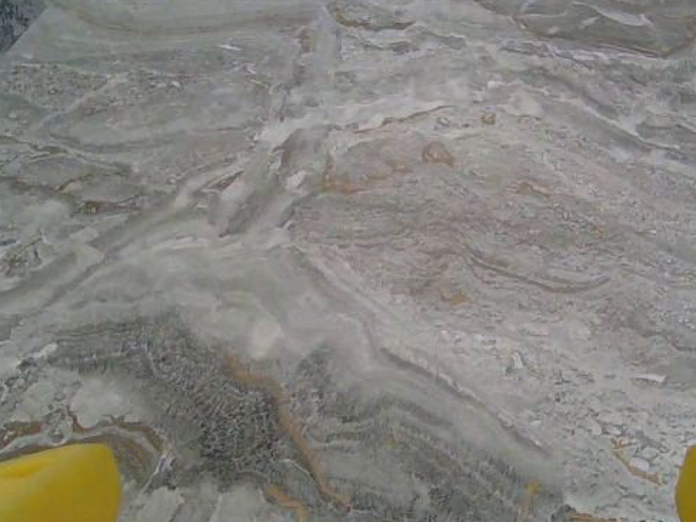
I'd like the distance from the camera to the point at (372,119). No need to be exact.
26 cm
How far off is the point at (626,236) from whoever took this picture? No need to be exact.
20 cm
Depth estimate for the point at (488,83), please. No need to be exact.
27 cm
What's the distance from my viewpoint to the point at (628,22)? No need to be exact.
30 cm
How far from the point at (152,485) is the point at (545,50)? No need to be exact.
26 cm
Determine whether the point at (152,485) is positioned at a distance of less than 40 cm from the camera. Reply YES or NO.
YES
